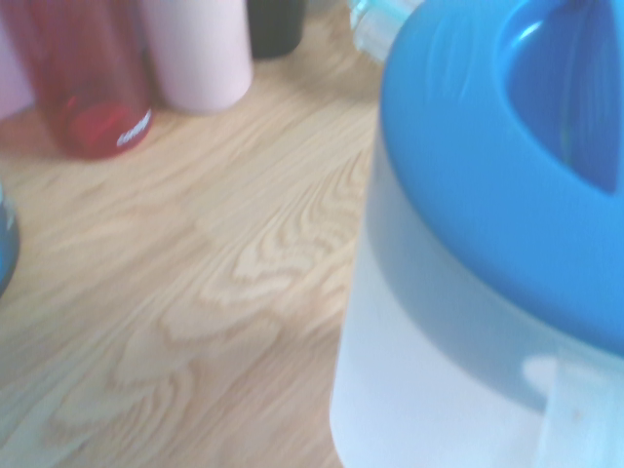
Q: the depth at the spot at pixel (24,374)?
A: Roughly 38.4 centimeters.
Q: Would the spot at pixel (174,175) be more than 20 centimeters from the camera in this shot? Write 1 for yes and 0 for no.
A: 1
Q: Please compute the straight-line distance between the spot at pixel (286,316) and the spot at pixel (40,405).
A: Approximately 16.4 centimeters.
Q: Checking: how far is the spot at pixel (40,405) from my camera right now?
A: Maybe 37.3 centimeters.
Q: How far back from the lens is the spot at pixel (233,22)?
A: I'd estimate 46.5 centimeters.
Q: I'm checking: the spot at pixel (113,175) further than 80 centimeters from the camera? Write 1 for yes and 0 for no.
A: 0
Q: What is the depth value of the spot at pixel (284,252)?
A: I'd say 44.4 centimeters.
Q: If you stretched a string from the spot at pixel (24,374) straight to the spot at pixel (174,175), how long would it be?
A: Estimated: 18.3 centimeters.
